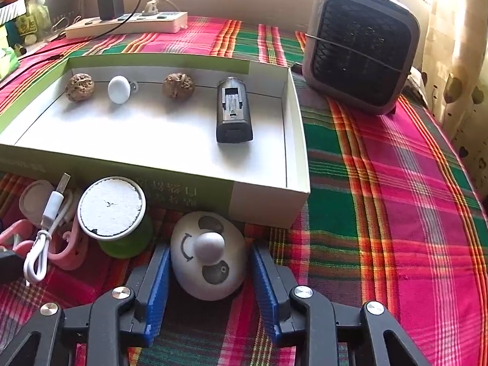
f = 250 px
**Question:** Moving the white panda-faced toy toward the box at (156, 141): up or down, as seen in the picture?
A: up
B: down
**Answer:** A: up

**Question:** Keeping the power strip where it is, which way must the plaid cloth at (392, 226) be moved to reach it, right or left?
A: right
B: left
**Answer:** B: left

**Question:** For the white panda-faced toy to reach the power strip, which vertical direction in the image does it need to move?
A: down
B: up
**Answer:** B: up

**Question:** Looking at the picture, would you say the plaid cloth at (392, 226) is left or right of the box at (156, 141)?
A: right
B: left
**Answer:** A: right

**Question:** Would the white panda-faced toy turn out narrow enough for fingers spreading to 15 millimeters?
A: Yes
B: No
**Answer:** B: No

